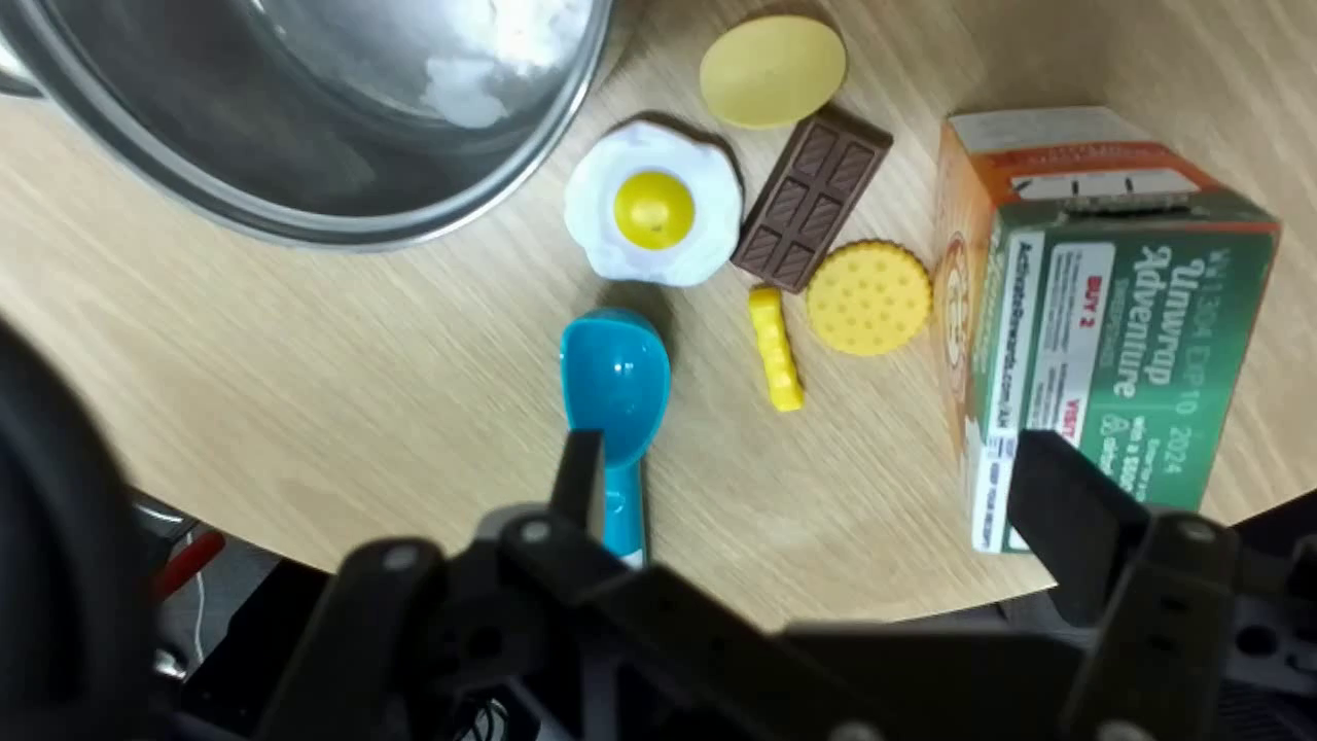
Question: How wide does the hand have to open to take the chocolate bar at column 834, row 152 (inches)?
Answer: 1.2 inches.

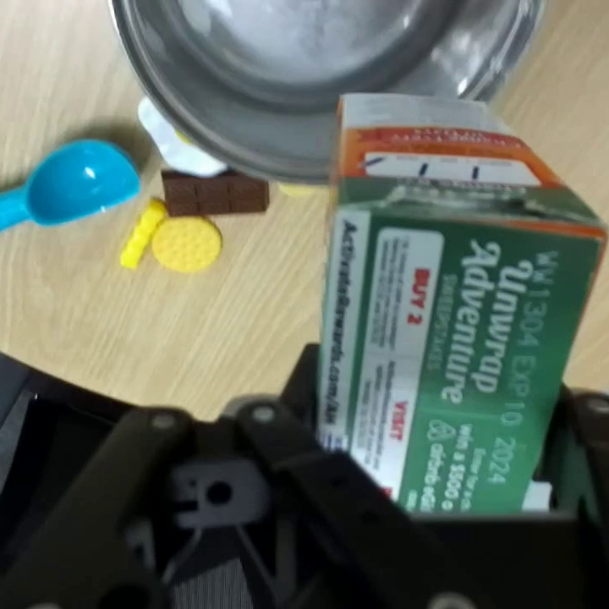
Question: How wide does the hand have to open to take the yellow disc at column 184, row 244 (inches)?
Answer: 1.9 inches.

